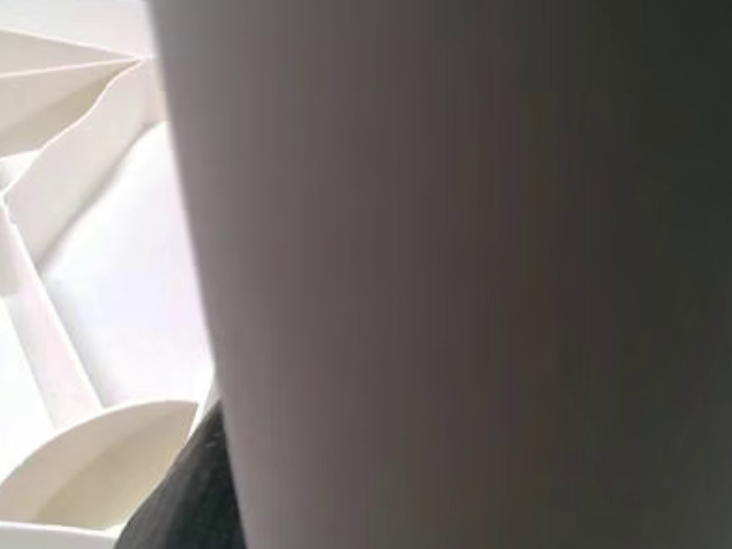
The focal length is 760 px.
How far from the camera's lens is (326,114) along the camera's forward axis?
0.156ft

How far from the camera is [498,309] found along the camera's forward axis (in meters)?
0.047

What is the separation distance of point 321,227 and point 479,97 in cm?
1.4

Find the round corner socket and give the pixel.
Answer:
[90, 466]

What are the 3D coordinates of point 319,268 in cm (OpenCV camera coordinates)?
(-0.3, 0.0, 5.2)

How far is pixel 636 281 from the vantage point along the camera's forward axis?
4.5 cm

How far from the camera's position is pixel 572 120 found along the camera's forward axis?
42 millimetres

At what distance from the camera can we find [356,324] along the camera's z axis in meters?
0.052

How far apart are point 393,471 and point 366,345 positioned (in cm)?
1.0

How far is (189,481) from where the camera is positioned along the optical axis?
0.066 metres

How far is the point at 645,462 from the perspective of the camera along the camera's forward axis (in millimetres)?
50

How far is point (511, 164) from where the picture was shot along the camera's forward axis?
0.044 m

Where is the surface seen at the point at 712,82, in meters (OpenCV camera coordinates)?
(0.019, -0.011, 0.040)

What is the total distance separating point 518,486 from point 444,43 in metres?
0.030
